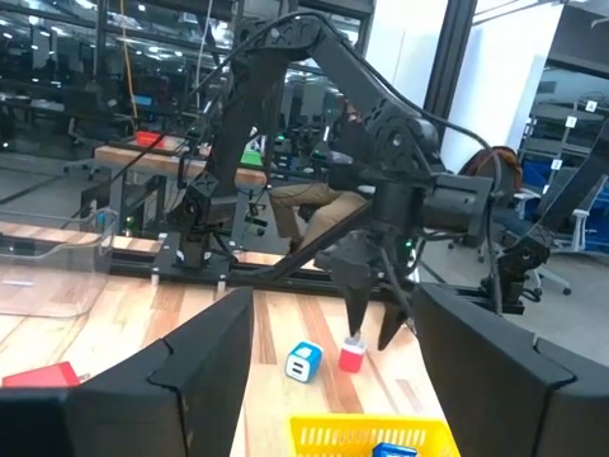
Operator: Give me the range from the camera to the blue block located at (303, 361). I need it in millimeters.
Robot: 484 millimeters
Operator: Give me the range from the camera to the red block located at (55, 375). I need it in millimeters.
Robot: 387 millimeters
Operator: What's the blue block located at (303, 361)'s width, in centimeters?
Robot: 3.9 centimeters
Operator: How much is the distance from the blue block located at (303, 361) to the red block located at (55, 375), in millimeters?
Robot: 257 millimeters
